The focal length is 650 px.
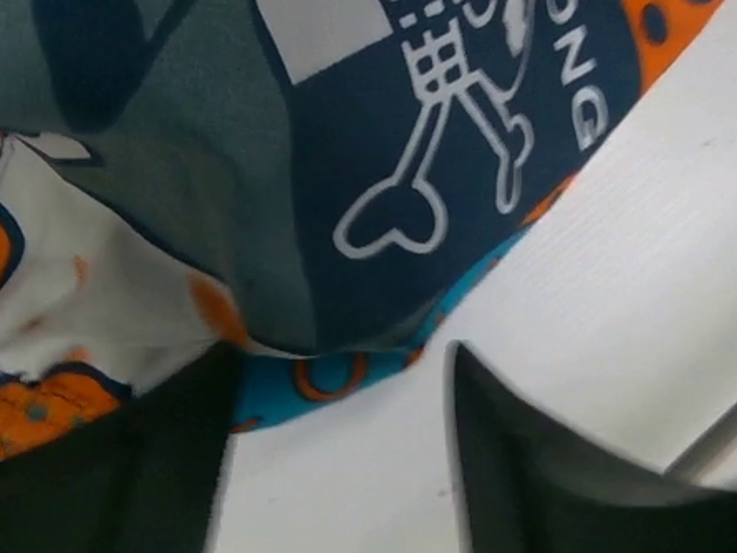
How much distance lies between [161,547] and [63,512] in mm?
36

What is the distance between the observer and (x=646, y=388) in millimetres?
266

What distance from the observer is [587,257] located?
0.754 feet

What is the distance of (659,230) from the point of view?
0.787 feet

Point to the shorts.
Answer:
(335, 93)

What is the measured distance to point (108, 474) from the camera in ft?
0.258

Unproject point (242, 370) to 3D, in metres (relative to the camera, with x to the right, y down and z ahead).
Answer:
(-0.030, 0.022, 0.153)

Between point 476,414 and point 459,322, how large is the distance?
101mm

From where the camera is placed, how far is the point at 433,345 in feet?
0.705

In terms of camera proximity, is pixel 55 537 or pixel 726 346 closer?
pixel 55 537

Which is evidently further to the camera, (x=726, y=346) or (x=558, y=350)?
(x=726, y=346)

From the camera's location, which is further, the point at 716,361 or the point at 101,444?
the point at 716,361

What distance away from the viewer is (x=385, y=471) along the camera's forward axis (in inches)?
8.84

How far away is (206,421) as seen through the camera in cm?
12.5

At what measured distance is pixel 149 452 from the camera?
0.093 m

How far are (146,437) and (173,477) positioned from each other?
16 millimetres

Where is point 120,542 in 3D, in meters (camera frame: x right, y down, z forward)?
(-0.032, 0.034, 0.083)

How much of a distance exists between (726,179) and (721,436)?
0.397ft
